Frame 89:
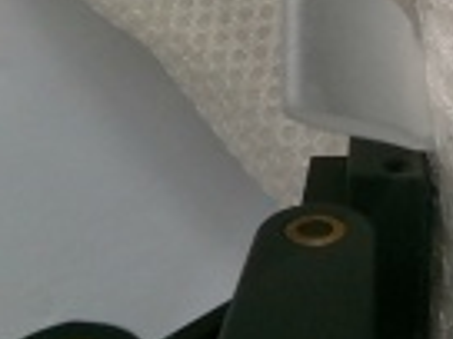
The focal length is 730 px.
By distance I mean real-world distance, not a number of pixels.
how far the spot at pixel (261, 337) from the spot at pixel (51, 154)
about 119 mm

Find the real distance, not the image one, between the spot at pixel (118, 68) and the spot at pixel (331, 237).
about 114 mm

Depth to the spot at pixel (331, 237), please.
about 75 mm

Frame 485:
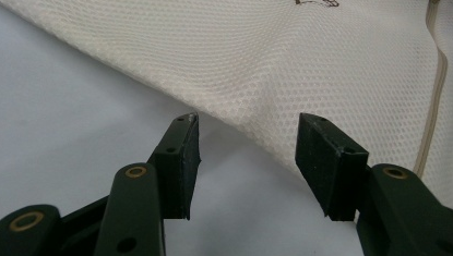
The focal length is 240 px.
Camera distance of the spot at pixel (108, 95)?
about 132 mm

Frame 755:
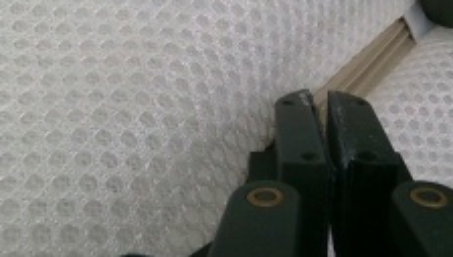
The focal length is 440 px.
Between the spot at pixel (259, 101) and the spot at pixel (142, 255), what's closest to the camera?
the spot at pixel (142, 255)

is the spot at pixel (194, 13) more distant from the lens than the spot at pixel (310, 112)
yes

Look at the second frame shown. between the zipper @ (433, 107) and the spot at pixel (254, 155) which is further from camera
the zipper @ (433, 107)

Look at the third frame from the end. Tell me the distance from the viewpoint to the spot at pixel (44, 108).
about 175 mm

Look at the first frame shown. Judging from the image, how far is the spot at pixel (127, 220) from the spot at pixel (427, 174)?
about 97 mm

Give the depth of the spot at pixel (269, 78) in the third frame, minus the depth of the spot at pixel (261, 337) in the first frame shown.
48 mm

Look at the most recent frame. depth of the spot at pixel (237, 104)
about 109 mm

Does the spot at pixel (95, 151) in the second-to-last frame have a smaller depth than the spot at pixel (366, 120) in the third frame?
no

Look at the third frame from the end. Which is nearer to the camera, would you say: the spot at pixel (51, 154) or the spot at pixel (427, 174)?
the spot at pixel (427, 174)

